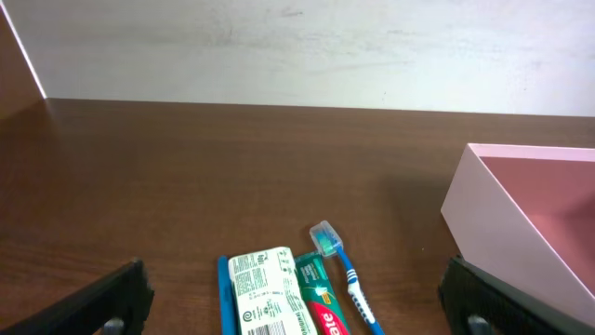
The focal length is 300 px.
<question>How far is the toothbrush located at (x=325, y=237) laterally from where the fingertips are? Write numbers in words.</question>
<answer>right: one inch</answer>
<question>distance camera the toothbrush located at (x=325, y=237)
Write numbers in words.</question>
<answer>twelve inches</answer>
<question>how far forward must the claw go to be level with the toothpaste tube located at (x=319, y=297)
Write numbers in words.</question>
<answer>four inches</answer>
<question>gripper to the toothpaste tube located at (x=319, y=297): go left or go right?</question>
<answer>right</answer>
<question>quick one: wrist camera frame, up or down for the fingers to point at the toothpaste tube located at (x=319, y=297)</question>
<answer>down</answer>
